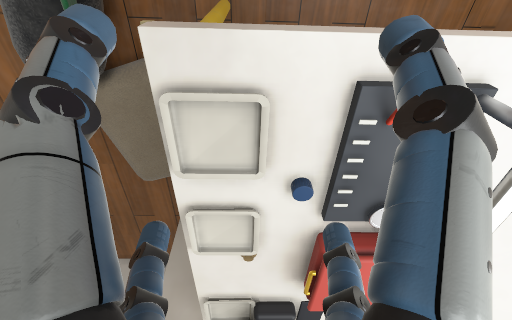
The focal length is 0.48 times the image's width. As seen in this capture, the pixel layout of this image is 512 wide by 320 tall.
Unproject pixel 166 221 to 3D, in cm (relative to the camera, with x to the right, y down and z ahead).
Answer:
(-62.9, 43.2, 178.8)

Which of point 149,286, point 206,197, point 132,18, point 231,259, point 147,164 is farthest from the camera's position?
point 147,164

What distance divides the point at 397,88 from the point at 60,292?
0.307 ft

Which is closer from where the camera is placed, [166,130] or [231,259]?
[166,130]

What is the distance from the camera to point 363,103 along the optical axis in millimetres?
411

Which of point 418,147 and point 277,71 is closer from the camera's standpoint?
point 418,147

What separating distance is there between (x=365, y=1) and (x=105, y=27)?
3.939ft

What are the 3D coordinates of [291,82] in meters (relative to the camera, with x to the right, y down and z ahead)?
(0.058, -0.126, 0.414)

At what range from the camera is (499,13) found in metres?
1.05

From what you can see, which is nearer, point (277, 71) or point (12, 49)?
point (277, 71)

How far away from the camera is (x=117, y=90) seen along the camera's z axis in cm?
107.3

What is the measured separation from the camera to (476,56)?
1.295 feet

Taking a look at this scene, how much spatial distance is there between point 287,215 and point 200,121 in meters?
0.31

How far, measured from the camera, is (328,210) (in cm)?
56.2

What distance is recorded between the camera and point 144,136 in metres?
1.21

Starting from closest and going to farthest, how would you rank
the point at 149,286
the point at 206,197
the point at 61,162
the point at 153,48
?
the point at 61,162, the point at 149,286, the point at 153,48, the point at 206,197

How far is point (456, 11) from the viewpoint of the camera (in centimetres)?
104.5

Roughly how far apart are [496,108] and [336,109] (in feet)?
0.74

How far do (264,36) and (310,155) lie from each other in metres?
0.24

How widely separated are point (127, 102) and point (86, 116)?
118.8 cm

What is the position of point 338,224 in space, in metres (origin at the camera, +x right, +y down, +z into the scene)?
(0.055, 0.043, 0.171)

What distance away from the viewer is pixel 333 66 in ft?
1.31

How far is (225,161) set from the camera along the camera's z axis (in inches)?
19.82
